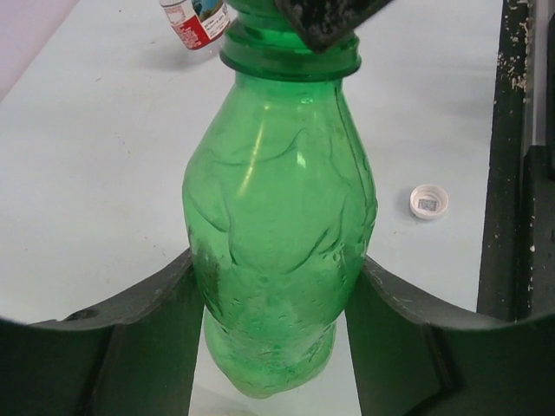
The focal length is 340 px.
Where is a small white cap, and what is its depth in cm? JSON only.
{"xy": [428, 198], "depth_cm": 30.2}
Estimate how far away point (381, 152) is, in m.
0.335
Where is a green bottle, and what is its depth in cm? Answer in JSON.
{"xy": [280, 205], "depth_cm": 9.0}
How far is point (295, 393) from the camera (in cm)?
26.1
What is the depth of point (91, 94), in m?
0.491
